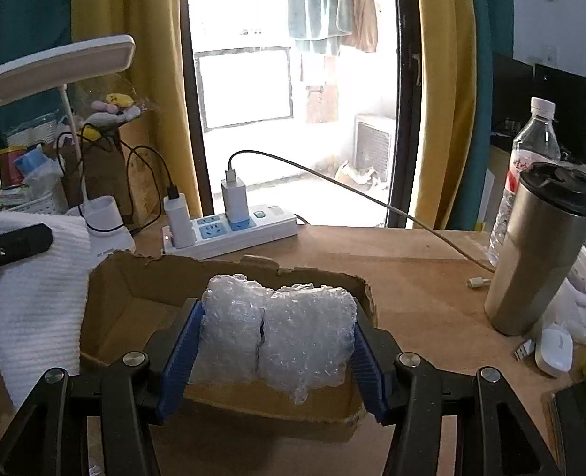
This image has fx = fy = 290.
> Which one is more distant from the lens: the wooden bench seen at (416, 277) or the open cardboard box seen at (322, 408)? Use a full sentence.
Of the wooden bench seen at (416, 277) and the open cardboard box seen at (322, 408), the one farther from the camera is the wooden bench.
> Next, the distance between the wooden bench seen at (416, 277) and the power strip seen at (238, 230). Use a full sentence.
The wooden bench seen at (416, 277) and the power strip seen at (238, 230) sit about 23.9 centimeters from each other.
> If I'm looking through this camera, how far away is the white lamp seen at (64, 70)? Use a full sentence.
Relative to the camera, the white lamp seen at (64, 70) sits at a depth of 17.2 centimeters.
> Could you check if the power strip seen at (238, 230) is closer to the camera than 20 centimeters? Write 1 for yes and 0 for no.
0
> Which sits closer to the camera, point (339, 42) or point (301, 409), in this frame? Use a full sentence.
Out of point (339, 42) and point (301, 409), closest to the camera is point (301, 409).
> Give me the range from the camera to point (274, 177). Use a full sentence.
The range from the camera to point (274, 177) is 213.0 centimeters.
> Is point (194, 308) in excess of 17 centimeters from the lens? Write 1 for yes and 0 for no.
0
